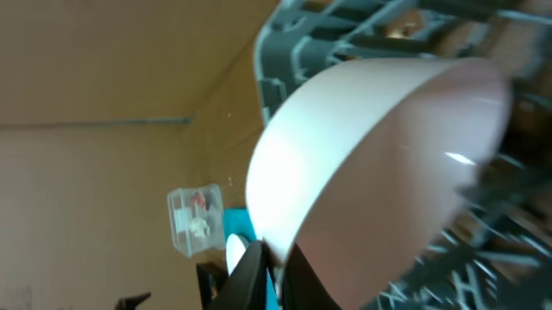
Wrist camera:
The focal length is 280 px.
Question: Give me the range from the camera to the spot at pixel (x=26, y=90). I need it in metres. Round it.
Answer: Approximately 0.59 metres.

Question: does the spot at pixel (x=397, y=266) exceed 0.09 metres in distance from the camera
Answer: Yes.

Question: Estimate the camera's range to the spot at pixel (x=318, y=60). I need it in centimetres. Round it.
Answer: Approximately 29 centimetres.

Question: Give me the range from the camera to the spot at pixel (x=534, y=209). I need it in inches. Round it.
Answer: Approximately 7 inches.

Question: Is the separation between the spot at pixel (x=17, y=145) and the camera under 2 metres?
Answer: Yes.

